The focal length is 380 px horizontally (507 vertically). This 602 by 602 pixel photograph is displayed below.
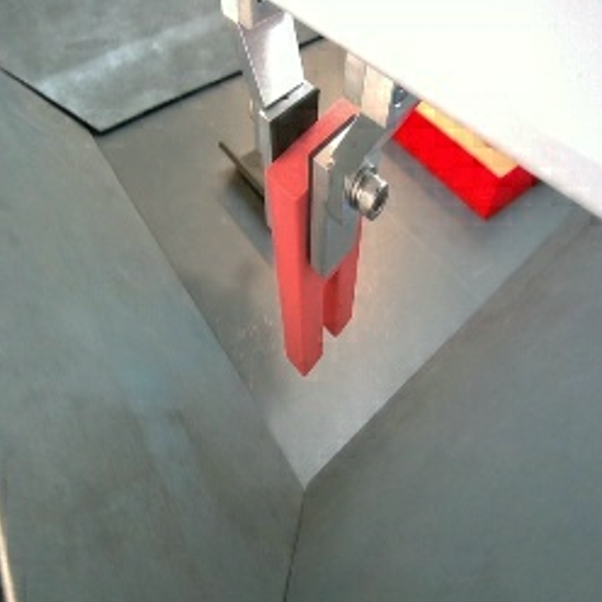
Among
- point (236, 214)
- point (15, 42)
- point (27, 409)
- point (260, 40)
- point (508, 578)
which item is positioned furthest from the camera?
point (15, 42)

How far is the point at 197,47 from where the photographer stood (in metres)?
0.623

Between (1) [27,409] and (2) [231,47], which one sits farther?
(2) [231,47]

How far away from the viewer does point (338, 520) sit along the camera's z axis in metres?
0.249

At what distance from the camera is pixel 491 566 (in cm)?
16.8

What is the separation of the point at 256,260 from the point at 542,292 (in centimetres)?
28.9

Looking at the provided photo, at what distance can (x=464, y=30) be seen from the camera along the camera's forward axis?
64 mm

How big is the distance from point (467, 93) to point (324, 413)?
297 mm

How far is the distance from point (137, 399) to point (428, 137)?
1.431 feet

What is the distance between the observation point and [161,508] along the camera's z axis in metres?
0.208

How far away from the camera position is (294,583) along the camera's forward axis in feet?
0.734

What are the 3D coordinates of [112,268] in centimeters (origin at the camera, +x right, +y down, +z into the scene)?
(-17.1, -2.2, 33.8)

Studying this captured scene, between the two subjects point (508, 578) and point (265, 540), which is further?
point (265, 540)

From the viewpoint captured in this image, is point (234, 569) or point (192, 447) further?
point (192, 447)

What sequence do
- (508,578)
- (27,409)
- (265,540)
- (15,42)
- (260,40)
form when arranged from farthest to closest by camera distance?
(15,42) > (265,540) > (27,409) > (508,578) > (260,40)

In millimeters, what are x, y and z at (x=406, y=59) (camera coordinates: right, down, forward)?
(20, -34, 72)

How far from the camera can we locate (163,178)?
20.17 inches

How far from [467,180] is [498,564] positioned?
15.38 inches

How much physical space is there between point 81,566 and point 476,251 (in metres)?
0.438

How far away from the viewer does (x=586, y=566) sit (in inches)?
5.88

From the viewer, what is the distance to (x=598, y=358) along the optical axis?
240 mm

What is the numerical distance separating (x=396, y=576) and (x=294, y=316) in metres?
0.112

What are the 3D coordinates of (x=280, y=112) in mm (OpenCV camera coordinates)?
(-7, -47, 126)
